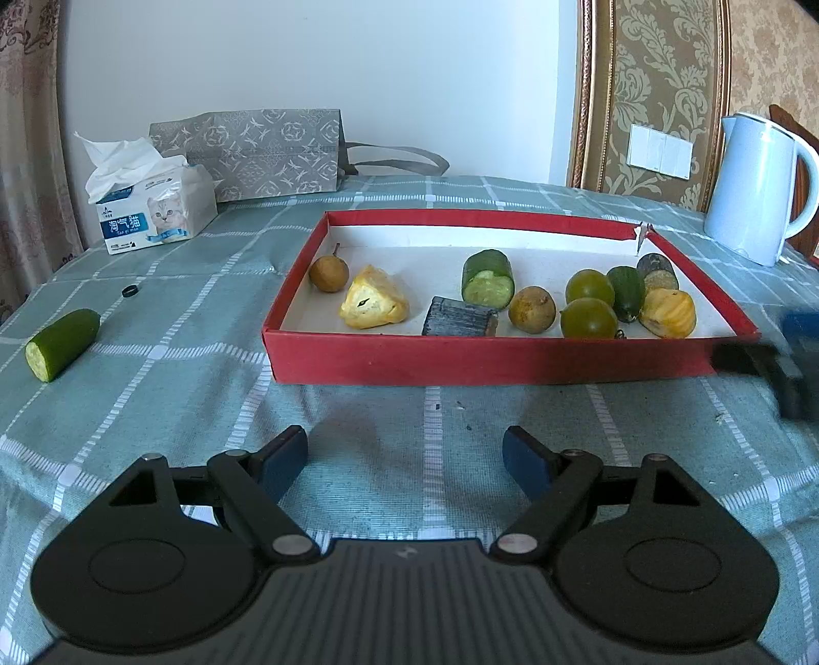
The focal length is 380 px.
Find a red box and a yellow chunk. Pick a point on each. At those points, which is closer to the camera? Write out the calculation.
Red box: pixel (308, 345), depth ≈ 17.2 cm
Yellow chunk: pixel (373, 301), depth ≈ 21.3 cm
Comparison: 17.2 < 21.3
Closer to the camera: red box
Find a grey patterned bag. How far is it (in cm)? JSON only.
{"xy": [265, 151], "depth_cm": 44.3}
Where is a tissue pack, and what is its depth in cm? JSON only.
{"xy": [169, 206], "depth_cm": 34.3}
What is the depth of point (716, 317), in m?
0.225
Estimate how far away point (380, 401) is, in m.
0.185
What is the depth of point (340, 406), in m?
0.181
